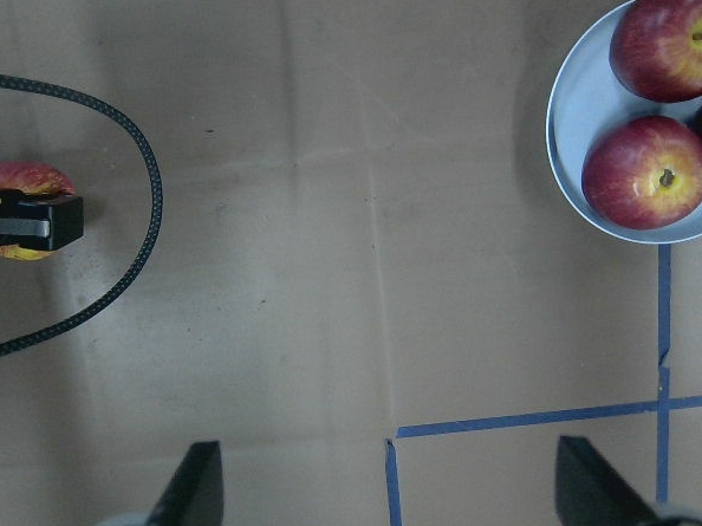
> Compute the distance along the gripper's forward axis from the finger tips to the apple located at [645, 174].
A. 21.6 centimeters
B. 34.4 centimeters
A
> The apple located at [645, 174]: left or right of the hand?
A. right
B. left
A
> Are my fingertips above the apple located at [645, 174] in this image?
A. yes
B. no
B
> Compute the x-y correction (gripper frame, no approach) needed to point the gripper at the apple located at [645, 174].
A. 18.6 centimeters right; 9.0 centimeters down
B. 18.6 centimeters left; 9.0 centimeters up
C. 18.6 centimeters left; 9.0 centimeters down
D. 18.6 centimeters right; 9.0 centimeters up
D
